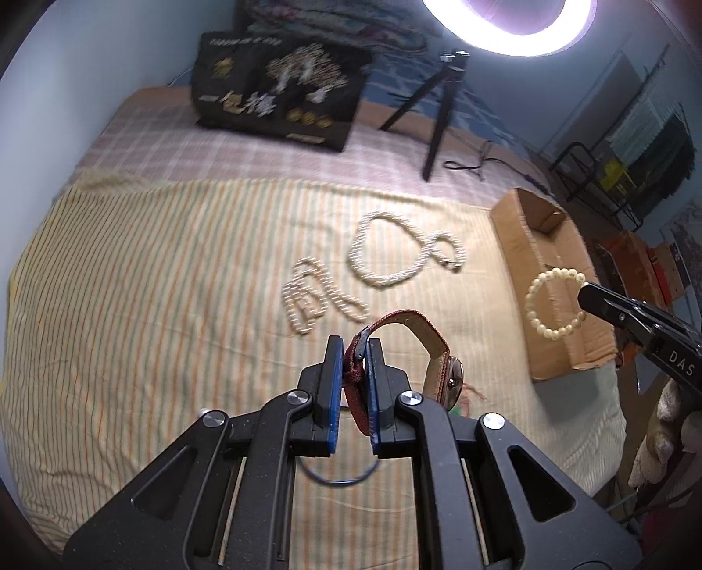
**What depth does the camera see the surface at (489, 161) at, in mm? No need to be exact. Digits only.**
477

**How far is the striped cloth near (154, 285) located from the wristwatch near (432, 351), in mm? No need to be exact. Digits only.**
228

**Can you measure the cardboard box near (553, 246) to the surface at (489, 161), in mm? No need to be exact. Digits only.**
221

**So how far away from us is the cardboard box near (553, 246) in this picture, in mm? No need to be exact. Digits only.**
386

**The surface at (436, 354) to the surface at (410, 401), how far, in mm? No need to be exact. Digits only.**
68

**camera to the striped cloth near (154, 285) distance pls
Use mm. No need to be exact. Digits only.**
194

**What's the camera depth reading for the surface at (410, 401), in mm? No need to be exact. Digits only.**
73

**which one is more distant the wristwatch near (432, 351) or the surface at (376, 290)**
surface at (376, 290)

